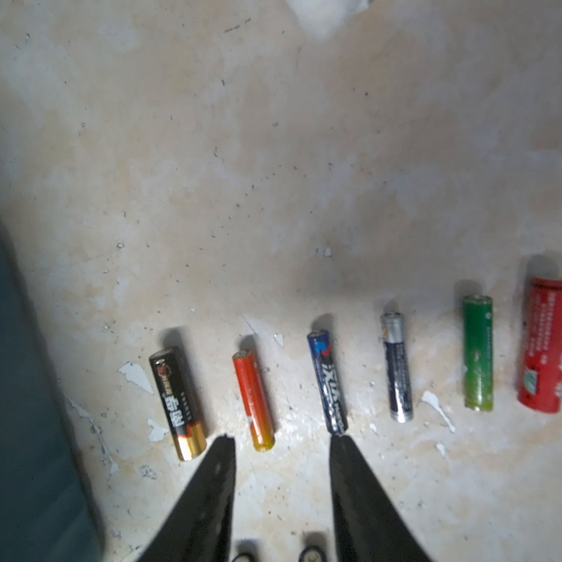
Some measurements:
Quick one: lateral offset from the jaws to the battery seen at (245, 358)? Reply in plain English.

To be in line with the battery seen at (245, 358), the fingertips should slide 15 mm left.

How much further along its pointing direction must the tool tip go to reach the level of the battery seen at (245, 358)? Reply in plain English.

The axial distance from the jaws to the battery seen at (245, 358) is 49 mm.

